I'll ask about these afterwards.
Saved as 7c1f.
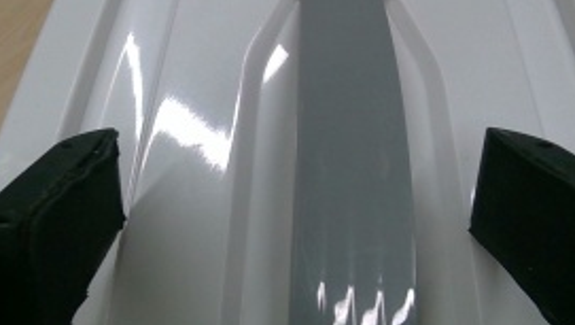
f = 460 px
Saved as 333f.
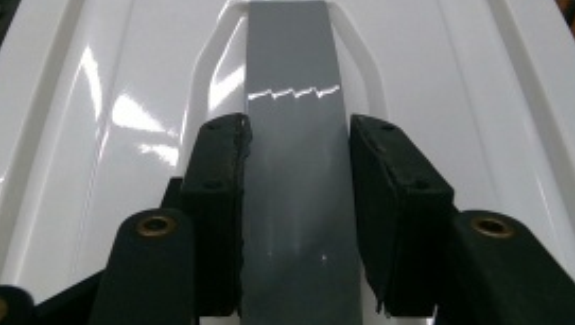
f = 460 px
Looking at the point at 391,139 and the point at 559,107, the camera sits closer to the point at 391,139.
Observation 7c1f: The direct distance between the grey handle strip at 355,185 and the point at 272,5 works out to 6.8 cm.
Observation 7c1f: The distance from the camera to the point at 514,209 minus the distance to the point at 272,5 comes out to -5.7 cm.
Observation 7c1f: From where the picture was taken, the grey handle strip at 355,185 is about 10.4 cm away.
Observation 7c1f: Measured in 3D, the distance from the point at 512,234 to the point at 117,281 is 7.4 cm.
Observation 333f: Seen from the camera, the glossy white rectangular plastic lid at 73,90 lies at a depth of 11.3 cm.
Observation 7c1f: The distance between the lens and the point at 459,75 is 13.7 cm.
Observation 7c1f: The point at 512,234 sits 8.6 cm from the camera.
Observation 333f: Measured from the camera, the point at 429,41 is 13.5 cm away.
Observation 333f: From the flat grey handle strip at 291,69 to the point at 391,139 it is 3.3 cm.
